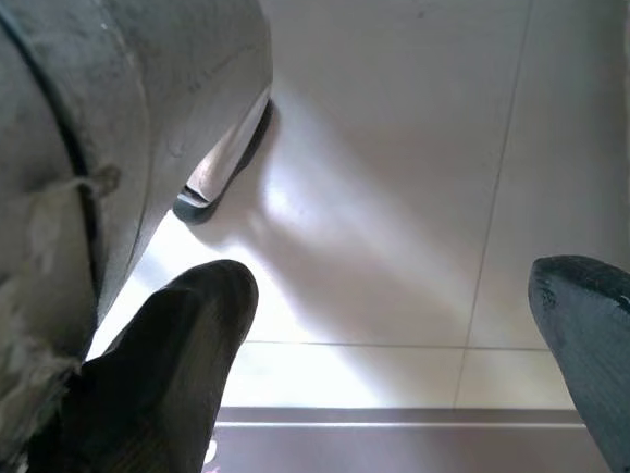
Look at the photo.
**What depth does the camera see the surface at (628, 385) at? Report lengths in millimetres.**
71 mm

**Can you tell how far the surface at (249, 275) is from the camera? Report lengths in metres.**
0.100 m

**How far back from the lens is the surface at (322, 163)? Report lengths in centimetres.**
58.0 cm

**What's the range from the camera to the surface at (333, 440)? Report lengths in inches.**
25.9 in

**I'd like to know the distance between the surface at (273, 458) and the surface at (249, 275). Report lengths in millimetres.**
609 mm

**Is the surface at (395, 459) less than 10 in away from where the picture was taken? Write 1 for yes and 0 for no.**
0

